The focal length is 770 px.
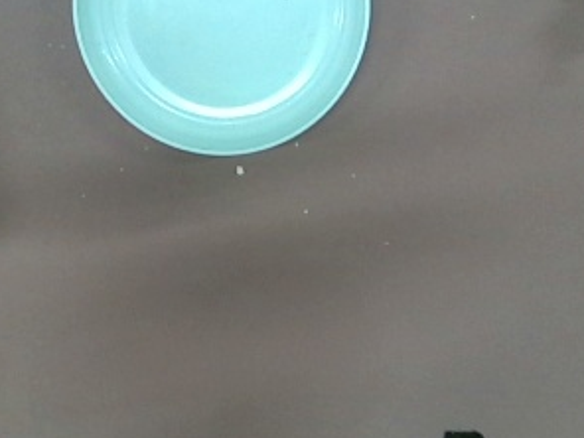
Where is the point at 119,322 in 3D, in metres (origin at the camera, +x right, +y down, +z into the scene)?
(-0.134, 0.079, 0.595)

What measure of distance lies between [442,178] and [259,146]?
14.0 cm

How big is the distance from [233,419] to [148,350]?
9.0 cm

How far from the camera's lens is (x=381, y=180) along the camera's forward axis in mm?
568

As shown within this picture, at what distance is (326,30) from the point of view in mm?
519

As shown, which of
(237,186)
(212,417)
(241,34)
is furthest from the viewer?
(212,417)

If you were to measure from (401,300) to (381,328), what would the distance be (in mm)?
27

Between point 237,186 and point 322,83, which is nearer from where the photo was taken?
point 322,83

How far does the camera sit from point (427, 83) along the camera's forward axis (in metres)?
0.546

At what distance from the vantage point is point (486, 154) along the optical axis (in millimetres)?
565

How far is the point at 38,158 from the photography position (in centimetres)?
55.0

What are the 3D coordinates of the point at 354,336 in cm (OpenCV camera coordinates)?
(4.8, 9.1, 60.7)

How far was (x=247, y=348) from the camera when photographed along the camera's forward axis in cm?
60.6

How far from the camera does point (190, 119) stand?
53.4 cm

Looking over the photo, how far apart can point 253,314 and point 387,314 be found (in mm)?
104

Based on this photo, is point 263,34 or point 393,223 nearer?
point 263,34

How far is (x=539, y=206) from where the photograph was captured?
0.580 meters

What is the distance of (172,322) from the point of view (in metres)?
0.597

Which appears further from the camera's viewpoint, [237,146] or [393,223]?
[393,223]

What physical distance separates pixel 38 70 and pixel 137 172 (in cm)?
10.1

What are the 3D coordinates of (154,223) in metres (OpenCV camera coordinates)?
(-0.103, 0.003, 0.570)

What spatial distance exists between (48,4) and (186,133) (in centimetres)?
13.1

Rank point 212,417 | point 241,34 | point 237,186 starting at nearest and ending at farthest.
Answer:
point 241,34 → point 237,186 → point 212,417
